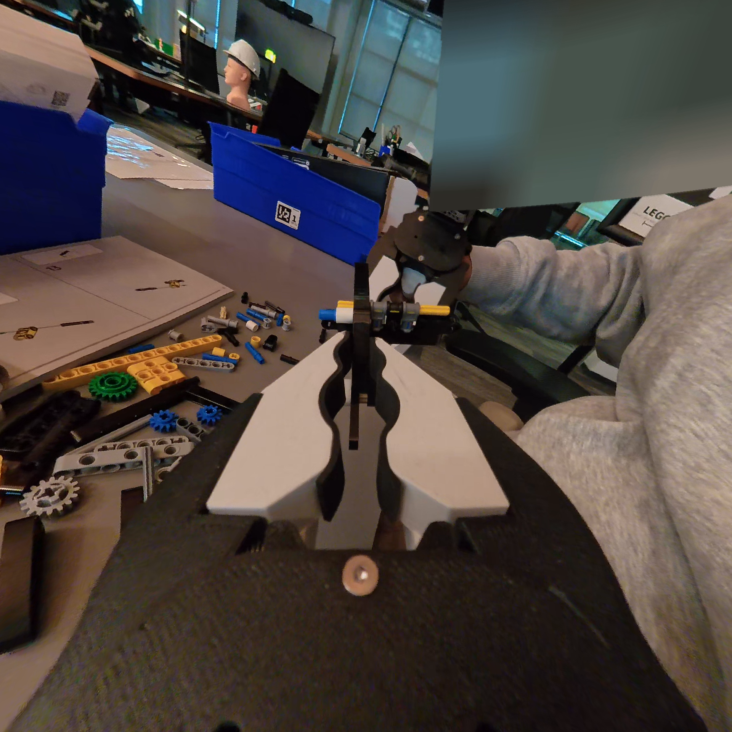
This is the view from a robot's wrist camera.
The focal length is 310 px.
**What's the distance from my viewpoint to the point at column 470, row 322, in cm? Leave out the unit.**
240.0

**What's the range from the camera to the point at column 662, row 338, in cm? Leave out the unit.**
19.9

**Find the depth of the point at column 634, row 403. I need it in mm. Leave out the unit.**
217

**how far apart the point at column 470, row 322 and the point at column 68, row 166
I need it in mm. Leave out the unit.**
2411

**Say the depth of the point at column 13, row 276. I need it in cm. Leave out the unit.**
21.4

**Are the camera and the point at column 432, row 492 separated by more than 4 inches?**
No.

